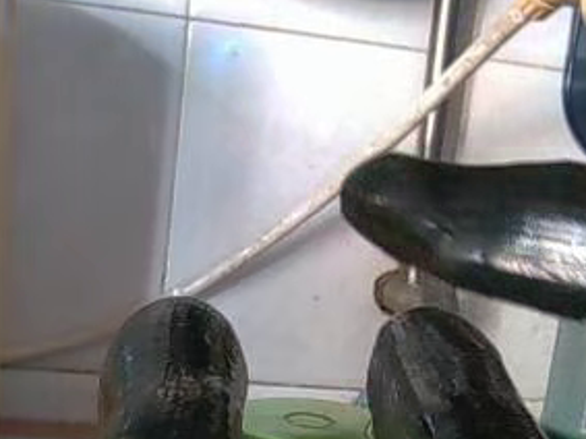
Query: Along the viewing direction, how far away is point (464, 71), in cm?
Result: The depth is 47.2 cm.
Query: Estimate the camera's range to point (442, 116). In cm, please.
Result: Depth: 55.9 cm.
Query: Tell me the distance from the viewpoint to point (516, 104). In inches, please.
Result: 23.6 in.
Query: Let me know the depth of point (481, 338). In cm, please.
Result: Its depth is about 9.5 cm.
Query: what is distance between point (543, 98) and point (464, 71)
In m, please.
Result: Straight line: 0.155 m.
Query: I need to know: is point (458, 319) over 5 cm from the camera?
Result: yep
